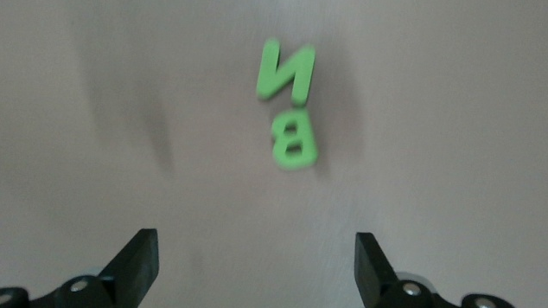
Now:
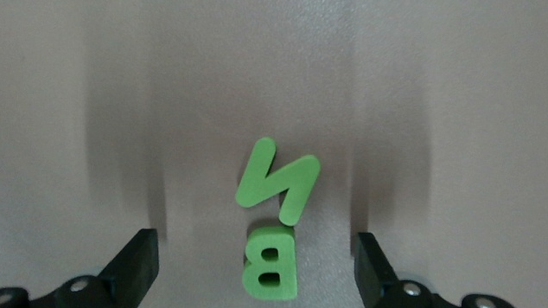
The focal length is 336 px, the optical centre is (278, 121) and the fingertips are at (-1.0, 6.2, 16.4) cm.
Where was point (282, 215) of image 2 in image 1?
[294, 94]
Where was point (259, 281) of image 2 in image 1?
[286, 154]
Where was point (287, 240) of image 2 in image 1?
[302, 113]
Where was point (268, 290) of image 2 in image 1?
[295, 160]
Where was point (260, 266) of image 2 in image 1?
[285, 140]
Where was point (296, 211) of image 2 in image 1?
[304, 88]
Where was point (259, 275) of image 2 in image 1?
[286, 149]
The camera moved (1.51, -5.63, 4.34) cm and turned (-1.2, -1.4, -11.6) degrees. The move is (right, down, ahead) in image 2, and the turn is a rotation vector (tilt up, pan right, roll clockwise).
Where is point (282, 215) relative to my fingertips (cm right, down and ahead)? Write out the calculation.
In image 1: (294, 94)
Lens distortion: small
With the camera's turn undone = (294, 94) rotated by (1.2, 1.4, 11.6) degrees = (308, 92)
Parallax in y = 92 - 215 = -123 px
Pixels from centre = 92 - 121 = -29 px
Depth = (focal length * move down - pixels from centre * move ahead) / parallax = (336 * (-5.63) - (-29) * 4.34) / (-123) = (-1891.68 - (-125.86)) / (-123) = -1765.82 / (-123) = 14.4 cm
Right of the camera = (x - centre x) * depth / focal length = (282 - 278) * 14.4 / 336 = 0.2 cm
Down from the camera = (y - centre y) * depth / focal length = (215 - 121) * 14.4 / 336 = 4.0 cm
Offset = (right, down, depth) - fingertips = (0.2, 4.0, 14.4) - (-1.0, 6.2, 16.4) = (1.2, -2.2, -2.0) cm
Would the fingertips close on that exact spot? no
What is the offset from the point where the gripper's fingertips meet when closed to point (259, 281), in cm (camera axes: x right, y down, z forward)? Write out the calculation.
In image 1: (286, 154)
Lens distortion: small
With the camera's turn undone = (286, 154) rotated by (1.2, 1.4, 11.6) degrees = (288, 149)
Parallax in y = 149 - 281 = -132 px
Pixels from centre = 149 - 121 = 28 px
Depth = (focal length * move down - pixels from centre * move ahead) / parallax = (336 * (-5.63) - 28 * 4.34) / (-132) = (-1891.68 - 121.52) / (-132) = -2013.2 / (-132) = 15.3 cm
Right of the camera = (x - centre x) * depth / focal length = (259 - 278) * 15.3 / 336 = -0.9 cm
Down from the camera = (y - centre y) * depth / focal length = (281 - 121) * 15.3 / 336 = 7.3 cm
Offset = (right, down, depth) - fingertips = (-0.9, 7.3, 15.3) - (-1.0, 6.2, 16.4) = (0.1, 1.1, -1.1) cm
Would the fingertips close on that exact spot? yes
